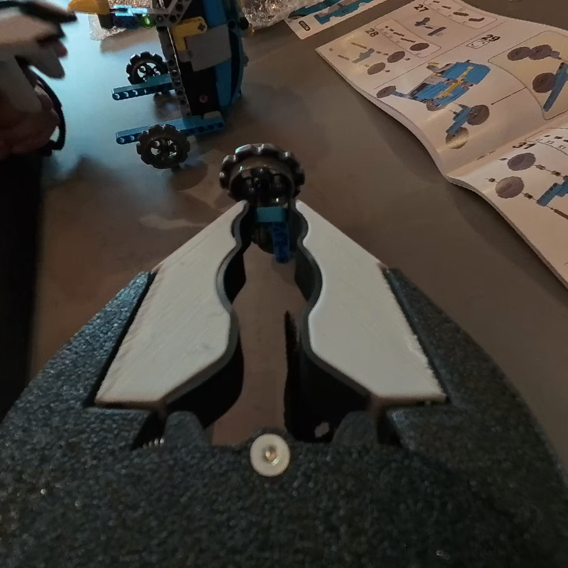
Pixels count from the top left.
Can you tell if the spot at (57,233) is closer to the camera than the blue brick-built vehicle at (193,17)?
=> no
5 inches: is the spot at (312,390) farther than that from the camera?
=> no
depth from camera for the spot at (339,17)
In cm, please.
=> It's 30.3 centimetres away.
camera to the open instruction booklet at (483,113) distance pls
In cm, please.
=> Depth: 20.9 centimetres.
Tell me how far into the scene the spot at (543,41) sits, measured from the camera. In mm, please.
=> Estimated at 218 millimetres.
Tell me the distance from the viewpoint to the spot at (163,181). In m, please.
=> I'd estimate 0.266 metres.
